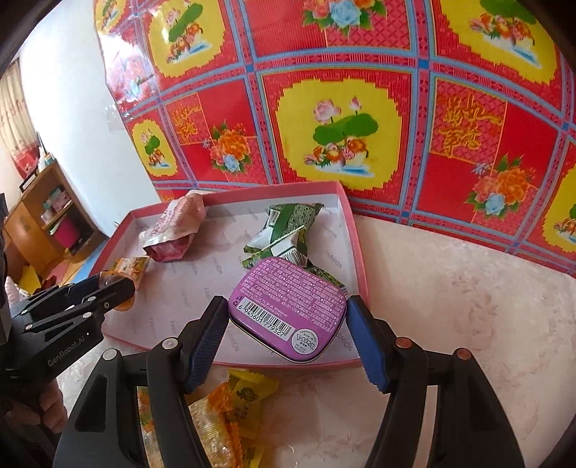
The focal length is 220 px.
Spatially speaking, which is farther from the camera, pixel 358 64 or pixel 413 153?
pixel 413 153

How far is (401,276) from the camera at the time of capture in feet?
0.542

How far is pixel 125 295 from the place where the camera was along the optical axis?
145 millimetres

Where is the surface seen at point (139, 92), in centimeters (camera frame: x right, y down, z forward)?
(-21.4, -21.3, 20.7)

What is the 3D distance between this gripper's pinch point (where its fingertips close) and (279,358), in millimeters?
44

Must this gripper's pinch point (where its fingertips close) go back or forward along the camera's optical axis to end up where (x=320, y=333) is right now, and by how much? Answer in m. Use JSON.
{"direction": "back", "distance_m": 0.030}

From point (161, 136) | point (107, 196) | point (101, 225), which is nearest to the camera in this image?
point (161, 136)

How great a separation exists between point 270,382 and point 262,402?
0.014 metres

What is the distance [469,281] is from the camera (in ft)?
0.475

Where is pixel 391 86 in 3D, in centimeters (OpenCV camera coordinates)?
(7.7, -11.8, 12.4)

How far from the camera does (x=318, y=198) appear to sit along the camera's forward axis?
0.227 m

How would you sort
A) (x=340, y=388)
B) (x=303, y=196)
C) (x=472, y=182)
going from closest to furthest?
(x=340, y=388) < (x=472, y=182) < (x=303, y=196)

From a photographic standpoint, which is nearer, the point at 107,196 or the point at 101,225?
the point at 107,196

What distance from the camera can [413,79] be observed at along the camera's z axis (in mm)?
111

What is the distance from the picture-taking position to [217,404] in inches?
3.35

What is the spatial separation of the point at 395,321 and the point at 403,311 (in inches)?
0.42

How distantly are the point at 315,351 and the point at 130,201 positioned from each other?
0.636m

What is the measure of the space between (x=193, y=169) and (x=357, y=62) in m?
0.255

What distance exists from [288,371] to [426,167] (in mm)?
193

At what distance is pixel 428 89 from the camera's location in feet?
0.362

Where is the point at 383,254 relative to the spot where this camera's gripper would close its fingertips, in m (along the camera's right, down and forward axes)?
(0.083, -0.025, 0.055)

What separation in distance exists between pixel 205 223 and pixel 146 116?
19.9 cm

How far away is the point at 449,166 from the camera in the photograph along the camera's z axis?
0.477ft

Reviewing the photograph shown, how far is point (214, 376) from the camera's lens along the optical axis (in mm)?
130

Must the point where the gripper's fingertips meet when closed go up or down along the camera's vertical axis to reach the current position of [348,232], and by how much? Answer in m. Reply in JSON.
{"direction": "up", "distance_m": 0.044}

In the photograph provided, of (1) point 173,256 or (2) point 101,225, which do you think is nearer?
(1) point 173,256

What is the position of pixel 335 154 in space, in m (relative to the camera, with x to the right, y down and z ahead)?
(0.044, -0.081, 0.192)
